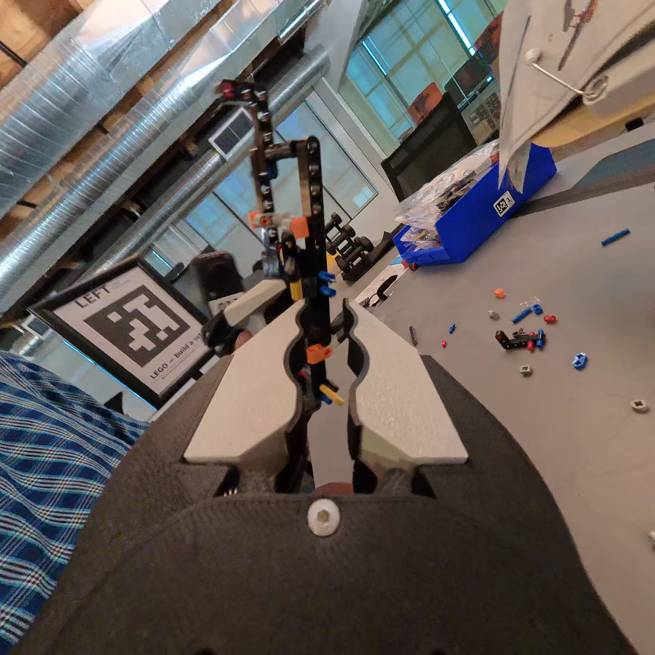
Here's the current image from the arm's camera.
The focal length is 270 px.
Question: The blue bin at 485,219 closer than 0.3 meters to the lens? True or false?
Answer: False.

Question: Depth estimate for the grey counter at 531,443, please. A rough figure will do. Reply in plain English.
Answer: It's 0.22 meters away.

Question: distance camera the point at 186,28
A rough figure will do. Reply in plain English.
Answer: About 2.21 meters from the camera.

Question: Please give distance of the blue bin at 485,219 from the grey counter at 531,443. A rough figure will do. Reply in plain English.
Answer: My estimate is 0.47 meters.

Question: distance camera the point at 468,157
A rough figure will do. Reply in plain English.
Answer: The depth is 0.57 meters.

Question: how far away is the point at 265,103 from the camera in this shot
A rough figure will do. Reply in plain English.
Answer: 0.13 meters from the camera.

